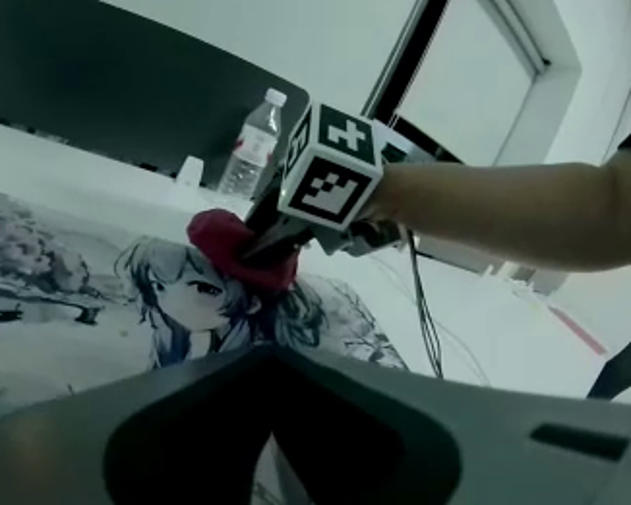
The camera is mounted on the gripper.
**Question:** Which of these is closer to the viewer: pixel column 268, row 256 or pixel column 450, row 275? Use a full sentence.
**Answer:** The nearer to the camera, of pixel column 268, row 256 and pixel column 450, row 275, is pixel column 268, row 256.

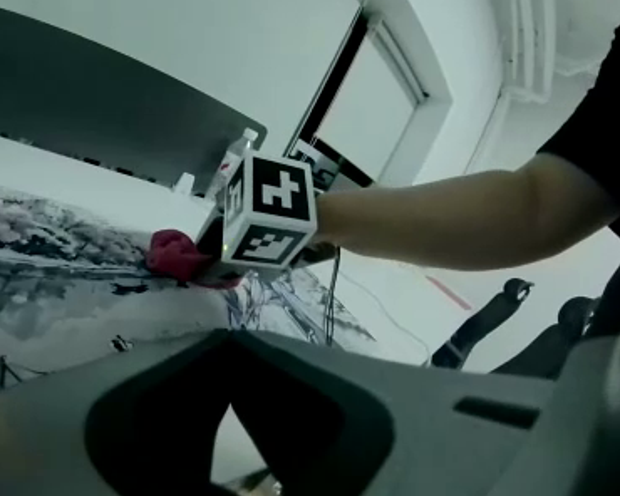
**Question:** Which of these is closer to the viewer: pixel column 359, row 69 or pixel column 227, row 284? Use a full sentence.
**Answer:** The nearer to the camera, of pixel column 359, row 69 and pixel column 227, row 284, is pixel column 227, row 284.

